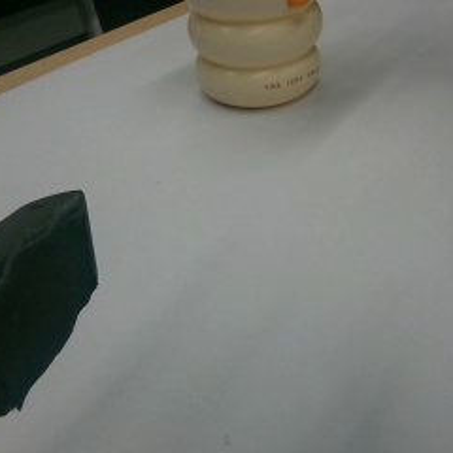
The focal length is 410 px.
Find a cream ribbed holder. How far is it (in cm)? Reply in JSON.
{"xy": [253, 34], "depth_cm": 28.0}
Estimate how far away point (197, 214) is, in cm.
24.1
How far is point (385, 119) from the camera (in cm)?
30.2
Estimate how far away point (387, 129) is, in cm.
29.4
